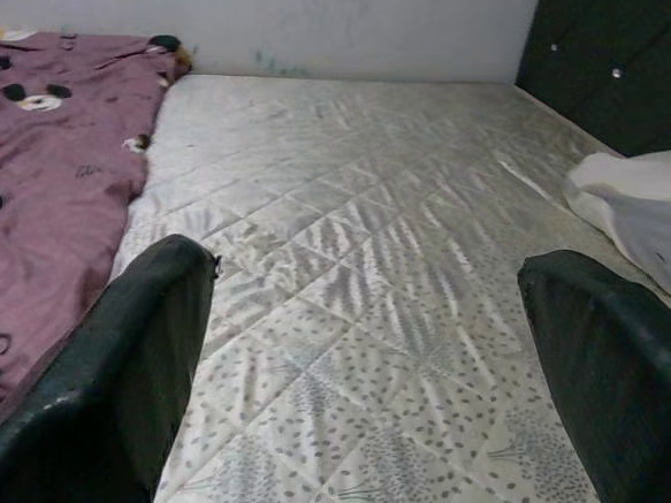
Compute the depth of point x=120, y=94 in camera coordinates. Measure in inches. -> 42.9
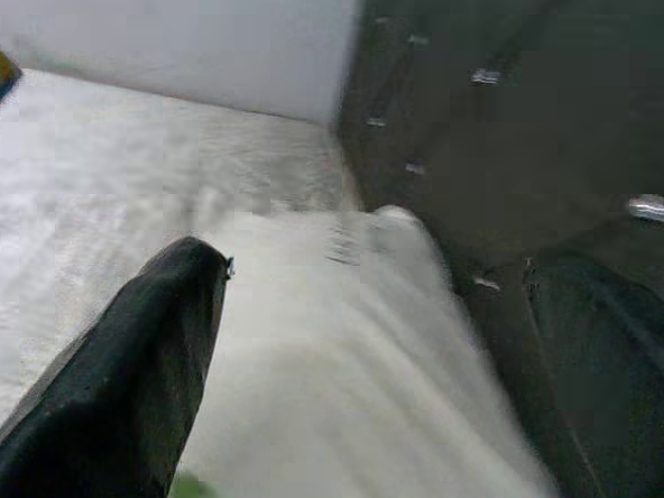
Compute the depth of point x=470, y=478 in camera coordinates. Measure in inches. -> 11.7
